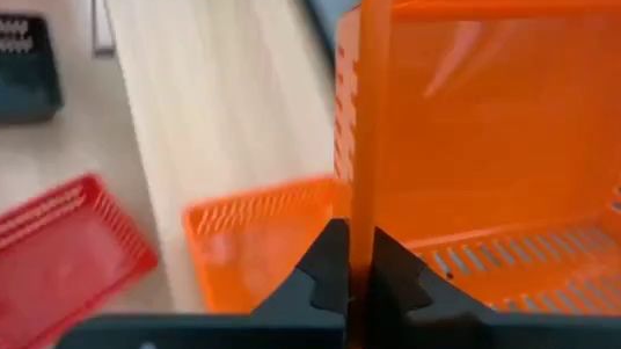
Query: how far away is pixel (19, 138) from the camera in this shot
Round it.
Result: about 39 cm
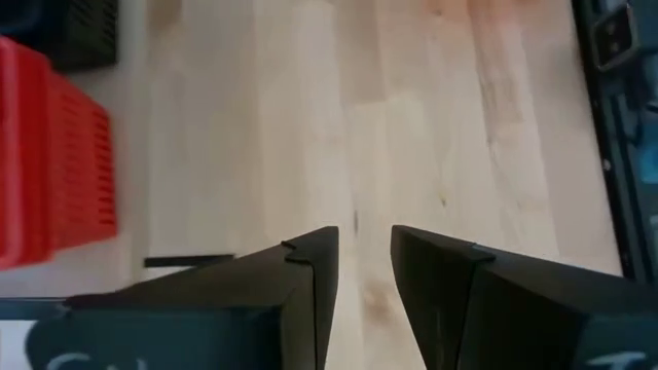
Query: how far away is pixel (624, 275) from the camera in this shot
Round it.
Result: about 30 cm
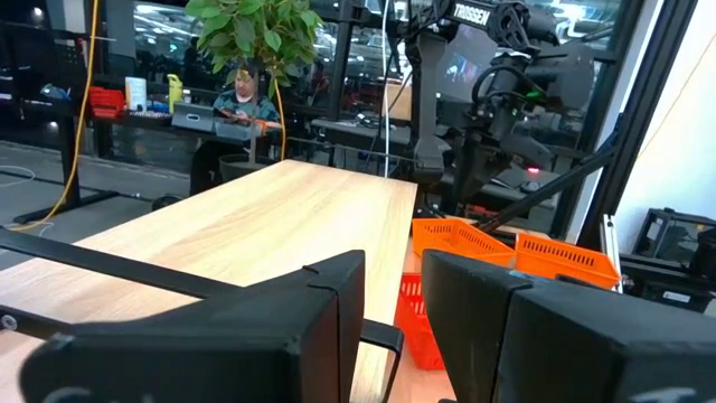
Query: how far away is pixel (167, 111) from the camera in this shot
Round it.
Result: about 174 cm
